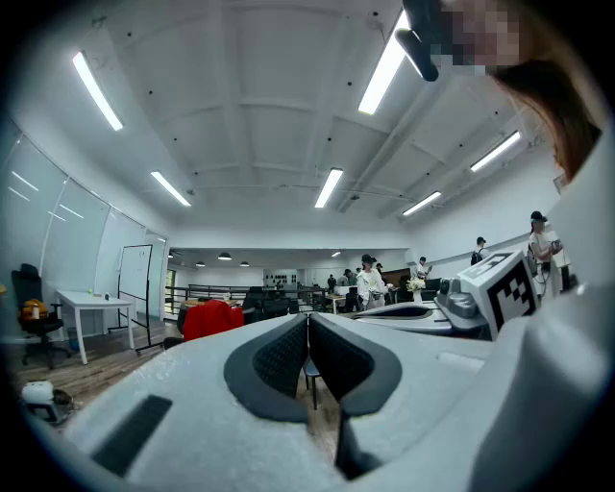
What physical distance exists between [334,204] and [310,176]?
1.602 m

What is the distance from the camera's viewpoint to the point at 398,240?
17.044 ft

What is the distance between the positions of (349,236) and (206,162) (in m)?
4.761

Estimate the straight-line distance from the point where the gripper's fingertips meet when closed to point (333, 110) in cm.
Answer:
299.6

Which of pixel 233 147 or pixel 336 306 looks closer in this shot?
pixel 233 147

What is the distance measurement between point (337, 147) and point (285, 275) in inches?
217.20

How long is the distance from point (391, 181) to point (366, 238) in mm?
2146

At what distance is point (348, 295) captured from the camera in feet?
11.554

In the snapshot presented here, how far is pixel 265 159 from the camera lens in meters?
3.142

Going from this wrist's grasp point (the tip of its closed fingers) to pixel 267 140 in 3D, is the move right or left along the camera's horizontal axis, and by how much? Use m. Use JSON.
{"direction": "left", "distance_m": 0.861}

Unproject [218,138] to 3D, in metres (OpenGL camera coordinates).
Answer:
(-1.866, 2.181, -2.357)

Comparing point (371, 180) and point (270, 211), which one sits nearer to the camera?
point (371, 180)

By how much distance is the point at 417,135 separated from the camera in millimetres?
2097

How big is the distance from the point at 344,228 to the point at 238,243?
137.66 inches

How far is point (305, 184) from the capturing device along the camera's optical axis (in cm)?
385.4

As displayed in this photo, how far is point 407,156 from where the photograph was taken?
8.816 ft

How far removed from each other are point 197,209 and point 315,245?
164.48 inches

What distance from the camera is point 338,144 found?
2.716 m

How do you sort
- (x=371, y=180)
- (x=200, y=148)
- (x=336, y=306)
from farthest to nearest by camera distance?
(x=336, y=306) → (x=371, y=180) → (x=200, y=148)

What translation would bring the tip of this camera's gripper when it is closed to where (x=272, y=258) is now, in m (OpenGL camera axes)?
(-1.627, -0.673, -6.348)

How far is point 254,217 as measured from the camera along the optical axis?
4452 millimetres

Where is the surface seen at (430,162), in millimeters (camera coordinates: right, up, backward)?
(3090, 2021, -2717)

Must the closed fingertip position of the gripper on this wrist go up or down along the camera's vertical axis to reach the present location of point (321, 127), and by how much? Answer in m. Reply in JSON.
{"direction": "up", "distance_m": 2.200}

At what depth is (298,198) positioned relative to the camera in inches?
180.33

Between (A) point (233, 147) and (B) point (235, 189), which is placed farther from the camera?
(B) point (235, 189)

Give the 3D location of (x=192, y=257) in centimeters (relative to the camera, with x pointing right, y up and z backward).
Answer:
(-595.8, -72.7, -632.9)

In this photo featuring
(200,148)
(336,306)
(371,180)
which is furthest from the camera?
(336,306)
